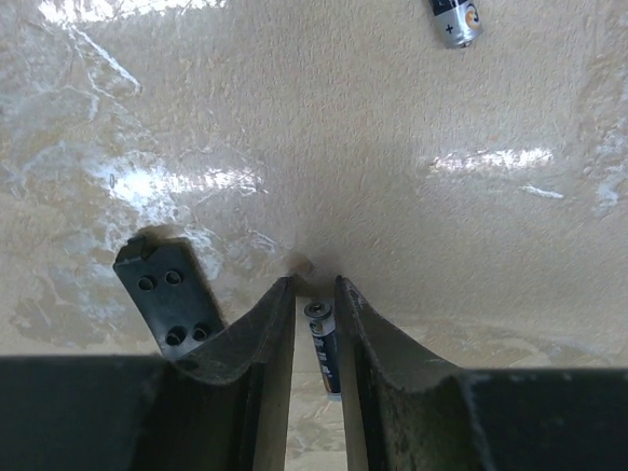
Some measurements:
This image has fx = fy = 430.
(1) How far is the battery at (456, 19) in front of your fingers, counting only the direction they point? Reply in plain English.
Solution: The battery at (456, 19): 1.0 inches.
(2) what sideways move puts the gripper in line with the battery at (456, 19)? Reply in plain English.
Solution: 1.4 inches right to line up with the battery at (456, 19).
